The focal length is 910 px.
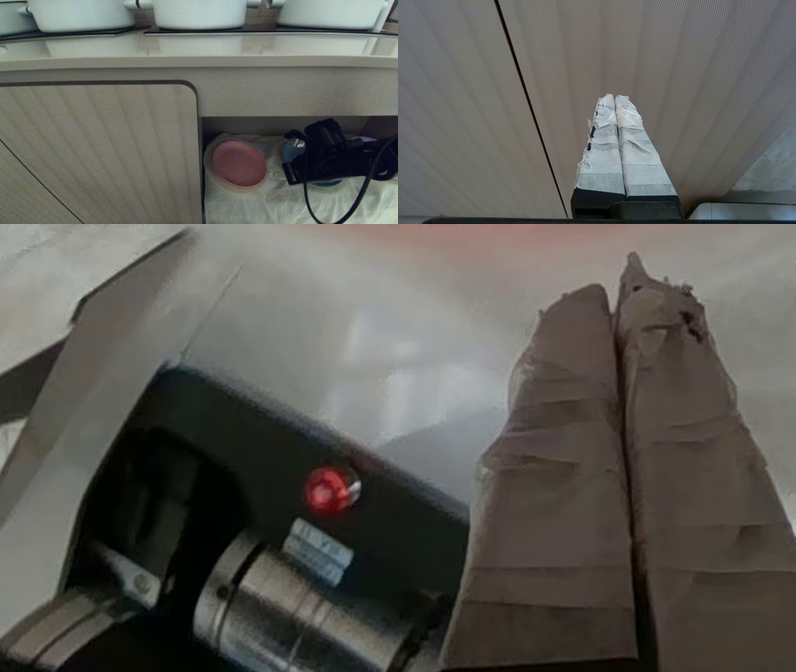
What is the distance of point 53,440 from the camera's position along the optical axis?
25.62 inches

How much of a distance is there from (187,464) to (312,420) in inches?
4.50

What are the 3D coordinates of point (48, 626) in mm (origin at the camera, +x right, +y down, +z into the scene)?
(-173, 88, 499)

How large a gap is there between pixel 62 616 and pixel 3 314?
63.4cm

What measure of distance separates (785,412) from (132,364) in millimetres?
480

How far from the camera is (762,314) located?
19.1cm

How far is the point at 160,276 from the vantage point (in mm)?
578

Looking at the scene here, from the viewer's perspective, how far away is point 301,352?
1.750 feet

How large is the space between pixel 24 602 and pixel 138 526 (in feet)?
0.308

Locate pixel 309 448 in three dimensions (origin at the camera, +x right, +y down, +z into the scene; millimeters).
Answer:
(-49, -1, 541)

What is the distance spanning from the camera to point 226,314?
1.810 ft

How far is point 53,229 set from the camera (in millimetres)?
977

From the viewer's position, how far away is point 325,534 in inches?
21.73

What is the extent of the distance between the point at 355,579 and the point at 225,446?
0.377ft

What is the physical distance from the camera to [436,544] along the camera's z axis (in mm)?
513

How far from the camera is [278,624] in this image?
0.634 m

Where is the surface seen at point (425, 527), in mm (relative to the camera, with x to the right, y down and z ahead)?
(17, 44, 515)
